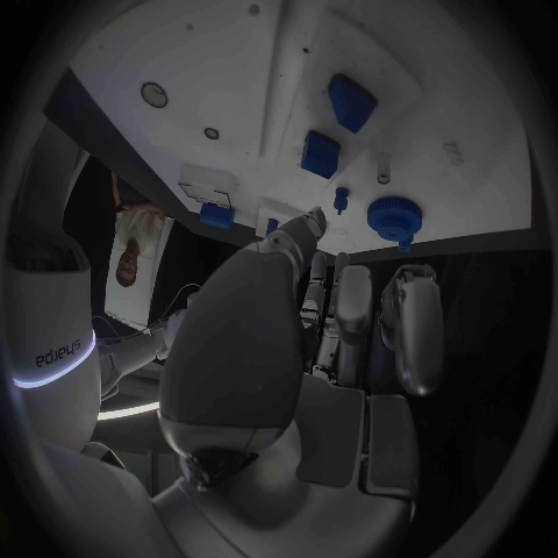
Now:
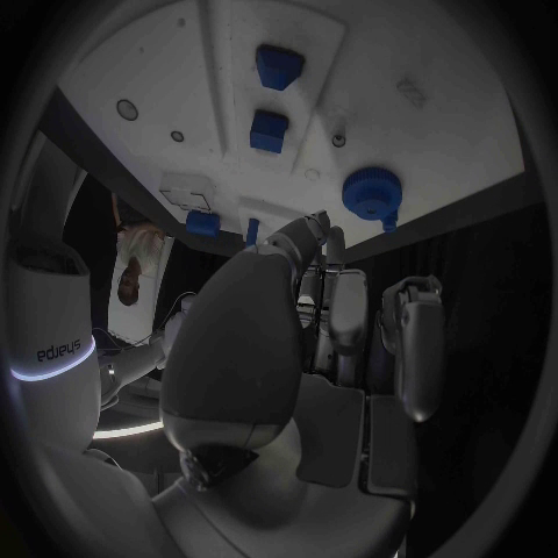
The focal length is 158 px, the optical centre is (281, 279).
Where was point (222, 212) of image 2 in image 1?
[240, 207]
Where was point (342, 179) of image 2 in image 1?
[369, 201]
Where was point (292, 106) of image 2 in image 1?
[348, 137]
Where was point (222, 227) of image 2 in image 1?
[235, 219]
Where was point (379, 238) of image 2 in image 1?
[390, 250]
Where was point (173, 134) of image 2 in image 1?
[207, 130]
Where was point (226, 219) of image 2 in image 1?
[241, 213]
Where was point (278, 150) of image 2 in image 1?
[327, 176]
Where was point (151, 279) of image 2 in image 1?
[150, 260]
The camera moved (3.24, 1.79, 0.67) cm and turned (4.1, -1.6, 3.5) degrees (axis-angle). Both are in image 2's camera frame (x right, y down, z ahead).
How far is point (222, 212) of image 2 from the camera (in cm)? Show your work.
Same point in image 1: (240, 207)
Lens distortion: too large to triangulate
Depth ≈ 24.4 cm
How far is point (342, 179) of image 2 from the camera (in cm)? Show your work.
Same point in image 1: (369, 201)
Lens distortion: too large to triangulate
Depth ≈ 13.6 cm
